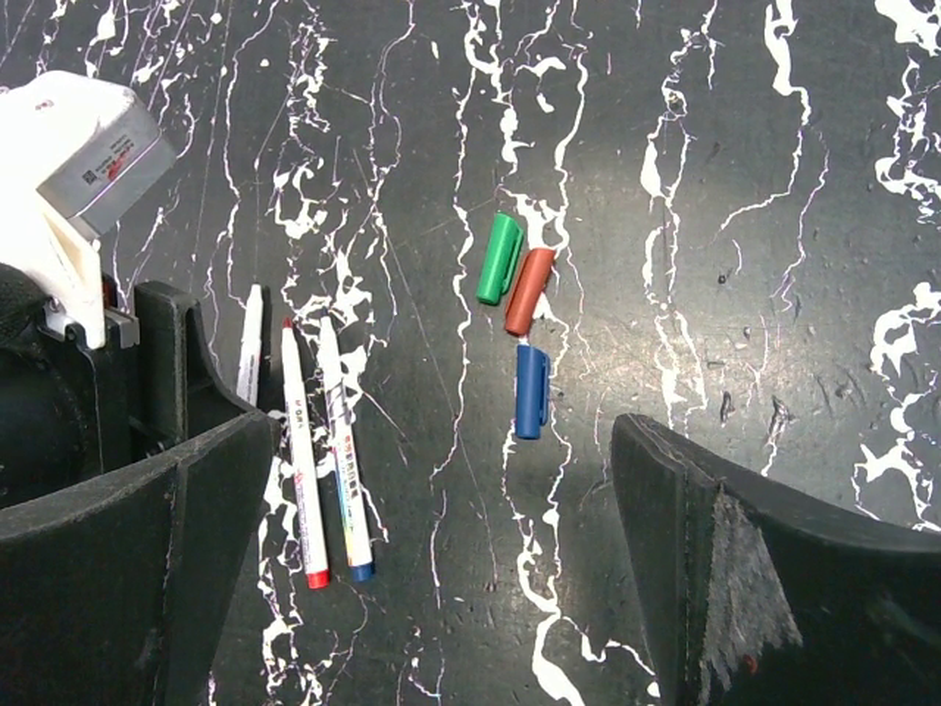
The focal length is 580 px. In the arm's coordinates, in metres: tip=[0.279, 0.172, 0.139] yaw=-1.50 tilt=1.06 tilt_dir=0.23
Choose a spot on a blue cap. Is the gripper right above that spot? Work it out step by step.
Blue cap: pixel (532, 390)
Spot straight below the gripper: (518, 435)
Error right in the image ≈ 0.006 m
Error up in the image ≈ 0.021 m
Image right, in the arm's axes = (cos(yaw), sin(yaw)) = (cos(-1.50), sin(-1.50)) = (0.071, -0.997)
Image up, in the arm's axes = (-sin(yaw), cos(yaw)) = (0.997, 0.071)
Move = error right · image right + error up · image up = 0.006 · (0.071, -0.997) + 0.021 · (0.997, 0.071) = (0.021, -0.004) m
Target = tip + move = (0.279, 0.172) + (0.021, -0.004) = (0.300, 0.168) m
Distance to move = √(0.021² + (-0.004)²) = 0.021 m
Lined up (within 0.02 m)? 0.021 ≥ 0.02, so no
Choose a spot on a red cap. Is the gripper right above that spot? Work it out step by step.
Red cap: pixel (528, 290)
Spot straight below the gripper: (518, 435)
Error right in the image ≈ 0.006 m
Error up in the image ≈ 0.066 m
Image right, in the arm's axes = (cos(yaw), sin(yaw)) = (cos(-1.50), sin(-1.50)) = (0.071, -0.997)
Image up, in the arm's axes = (-sin(yaw), cos(yaw)) = (0.997, 0.071)
Move = error right · image right + error up · image up = 0.006 · (0.071, -0.997) + 0.066 · (0.997, 0.071) = (0.066, -0.001) m
Target = tip + move = (0.279, 0.172) + (0.066, -0.001) = (0.345, 0.171) m
Distance to move = √(0.066² + (-0.001)²) = 0.066 m
Lined up (within 0.02 m)? 0.066 ≥ 0.02, so no
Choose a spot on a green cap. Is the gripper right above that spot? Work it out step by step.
Green cap: pixel (502, 258)
Spot straight below the gripper: (518, 435)
Error right in the image ≈ -0.006 m
Error up in the image ≈ 0.083 m
Image right, in the arm's axes = (cos(yaw), sin(yaw)) = (cos(-1.50), sin(-1.50)) = (0.071, -0.997)
Image up, in the arm's axes = (-sin(yaw), cos(yaw)) = (0.997, 0.071)
Move = error right · image right + error up · image up = -0.006 · (0.071, -0.997) + 0.083 · (0.997, 0.071) = (0.082, 0.012) m
Target = tip + move = (0.279, 0.172) + (0.082, 0.012) = (0.361, 0.184) m
Distance to move = √(0.082² + 0.012²) = 0.083 m
Lined up (within 0.02 m)? 0.083 ≥ 0.02, so no
